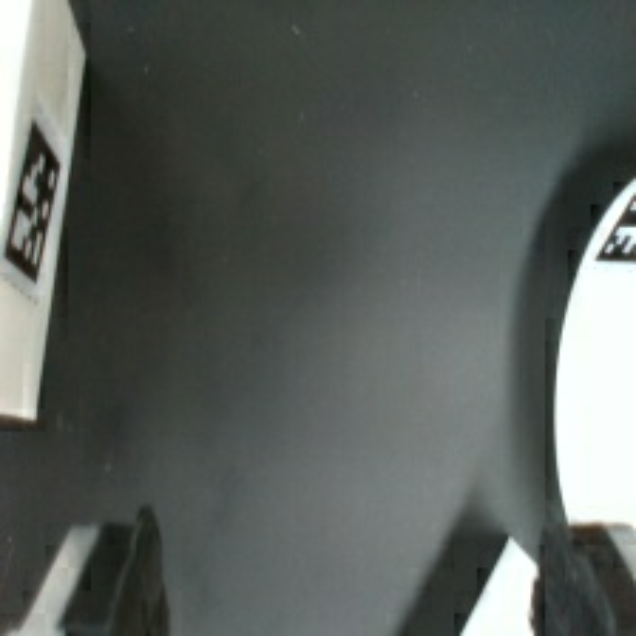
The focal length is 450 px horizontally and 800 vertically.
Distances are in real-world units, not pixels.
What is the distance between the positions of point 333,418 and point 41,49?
9.9 centimetres

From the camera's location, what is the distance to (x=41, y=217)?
0.392 feet

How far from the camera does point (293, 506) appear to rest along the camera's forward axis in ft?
0.49

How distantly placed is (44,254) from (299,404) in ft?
0.25

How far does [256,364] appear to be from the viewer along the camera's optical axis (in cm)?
14.4

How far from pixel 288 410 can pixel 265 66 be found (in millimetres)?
62

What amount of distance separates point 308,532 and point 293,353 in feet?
0.11

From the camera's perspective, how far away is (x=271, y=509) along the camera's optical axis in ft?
0.48

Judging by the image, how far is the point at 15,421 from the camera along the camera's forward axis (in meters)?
0.13

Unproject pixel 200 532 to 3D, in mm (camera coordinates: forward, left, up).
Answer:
(143, 39, -39)

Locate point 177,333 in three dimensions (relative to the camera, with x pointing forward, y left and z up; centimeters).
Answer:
(14.0, 4.5, -0.4)

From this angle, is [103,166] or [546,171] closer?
[103,166]

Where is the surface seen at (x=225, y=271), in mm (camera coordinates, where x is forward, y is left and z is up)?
(141, 31, 7)

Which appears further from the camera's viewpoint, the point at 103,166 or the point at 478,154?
the point at 478,154

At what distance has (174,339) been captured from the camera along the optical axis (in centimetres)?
13.9

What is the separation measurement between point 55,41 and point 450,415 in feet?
0.44

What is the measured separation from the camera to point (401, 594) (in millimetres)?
156

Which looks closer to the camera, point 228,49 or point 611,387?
point 228,49

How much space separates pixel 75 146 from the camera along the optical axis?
13.2cm

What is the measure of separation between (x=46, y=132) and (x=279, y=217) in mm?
64

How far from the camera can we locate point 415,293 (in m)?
0.15
